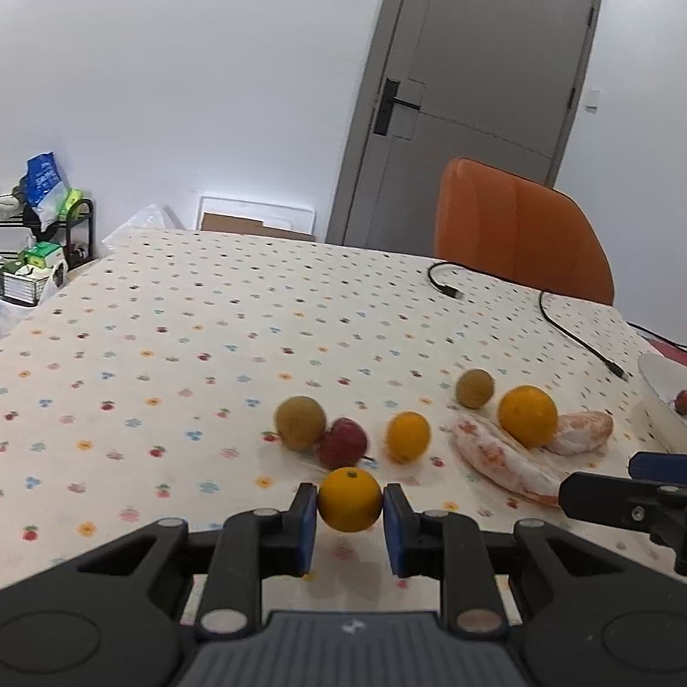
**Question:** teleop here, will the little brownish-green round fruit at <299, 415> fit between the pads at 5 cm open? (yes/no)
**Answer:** Yes

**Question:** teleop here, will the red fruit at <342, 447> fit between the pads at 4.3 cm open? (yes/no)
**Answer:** Yes

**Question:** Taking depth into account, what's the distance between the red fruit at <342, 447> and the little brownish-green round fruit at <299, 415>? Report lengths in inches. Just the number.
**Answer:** 1.0

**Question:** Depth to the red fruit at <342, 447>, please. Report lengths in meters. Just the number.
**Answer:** 0.200

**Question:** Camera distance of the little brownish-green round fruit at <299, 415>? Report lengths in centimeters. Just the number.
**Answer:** 20.1

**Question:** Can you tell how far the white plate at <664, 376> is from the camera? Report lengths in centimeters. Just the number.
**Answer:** 36.5

